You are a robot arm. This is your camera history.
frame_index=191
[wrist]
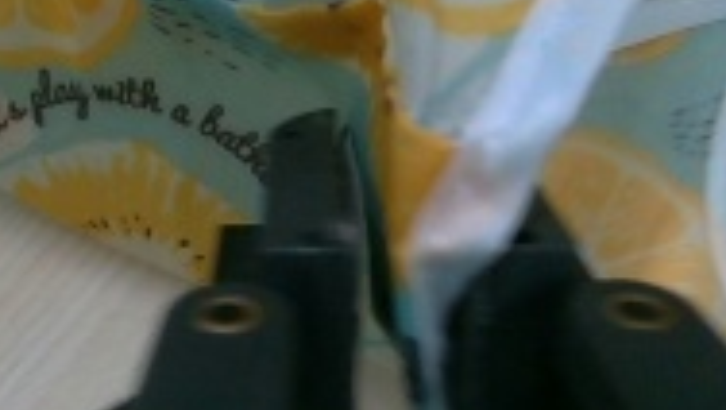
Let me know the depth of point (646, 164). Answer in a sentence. Point (646, 164) has a depth from the camera of 15.2 centimetres.
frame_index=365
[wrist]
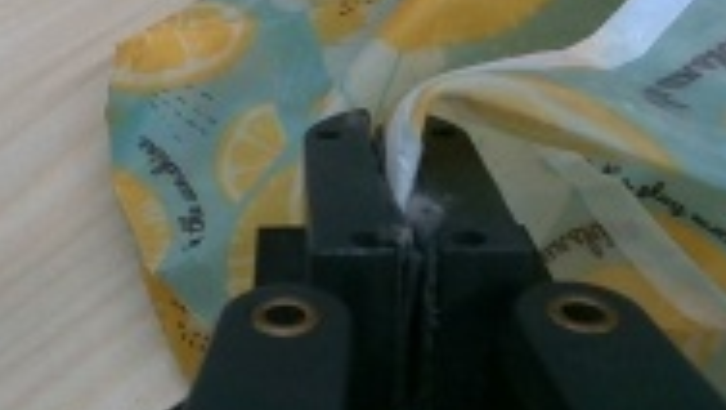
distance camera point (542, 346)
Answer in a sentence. The z-distance from the camera to point (542, 346) is 7.0 centimetres.
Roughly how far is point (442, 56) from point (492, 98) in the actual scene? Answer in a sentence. distance from point (442, 56) to point (492, 98) is roughly 5.2 centimetres
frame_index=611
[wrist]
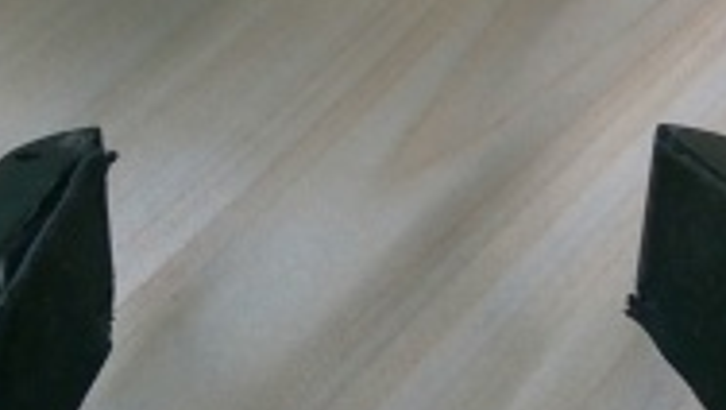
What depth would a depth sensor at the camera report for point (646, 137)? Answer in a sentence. Relative to the camera, point (646, 137) sits at a depth of 13.8 centimetres.
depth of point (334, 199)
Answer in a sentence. Point (334, 199) appears at a camera distance of 13.0 centimetres.
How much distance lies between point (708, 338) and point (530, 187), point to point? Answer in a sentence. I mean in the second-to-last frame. Point (708, 338) and point (530, 187) are 4.1 centimetres apart.
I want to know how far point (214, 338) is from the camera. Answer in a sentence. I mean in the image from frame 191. The depth of point (214, 338) is 6.8 centimetres.
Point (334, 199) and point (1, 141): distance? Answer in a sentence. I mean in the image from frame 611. The straight-line distance between point (334, 199) and point (1, 141) is 5.3 centimetres.
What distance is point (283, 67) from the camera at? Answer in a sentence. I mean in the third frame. Relative to the camera, point (283, 67) sits at a depth of 13.7 centimetres.
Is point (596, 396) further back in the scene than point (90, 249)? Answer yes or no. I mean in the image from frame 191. No
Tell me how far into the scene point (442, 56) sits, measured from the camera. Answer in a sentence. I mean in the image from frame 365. The camera depth at point (442, 56) is 16.9 centimetres.
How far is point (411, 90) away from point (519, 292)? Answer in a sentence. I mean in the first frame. Point (411, 90) and point (519, 292) are 2.2 centimetres apart.
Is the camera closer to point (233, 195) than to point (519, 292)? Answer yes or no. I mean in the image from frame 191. No
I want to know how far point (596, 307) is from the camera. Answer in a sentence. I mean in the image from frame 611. Point (596, 307) has a depth from the camera of 12.8 centimetres.
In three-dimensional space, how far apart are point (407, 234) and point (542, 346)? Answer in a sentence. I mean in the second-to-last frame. The estimated distance from point (542, 346) to point (407, 234) is 2.1 centimetres.
